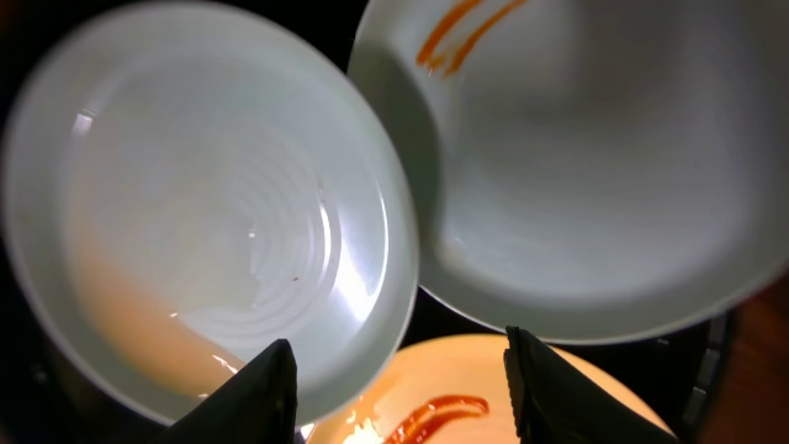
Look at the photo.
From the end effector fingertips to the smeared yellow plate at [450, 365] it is 4.2 inches.
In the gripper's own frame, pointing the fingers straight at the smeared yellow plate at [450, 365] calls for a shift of 1.1 inches to the right and 2.8 inches down.
